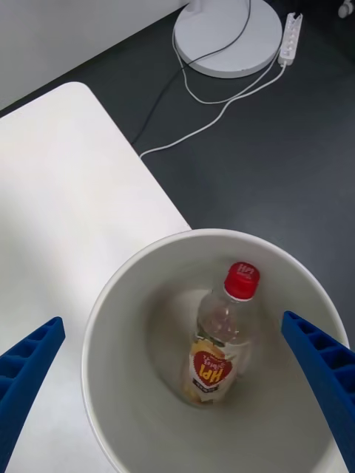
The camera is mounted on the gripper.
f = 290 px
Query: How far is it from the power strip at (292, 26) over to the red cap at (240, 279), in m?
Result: 1.814
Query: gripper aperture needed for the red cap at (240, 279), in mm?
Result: 29
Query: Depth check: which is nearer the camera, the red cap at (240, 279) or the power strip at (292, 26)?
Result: red cap
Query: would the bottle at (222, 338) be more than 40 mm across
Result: yes
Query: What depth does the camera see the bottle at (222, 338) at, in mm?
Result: 299
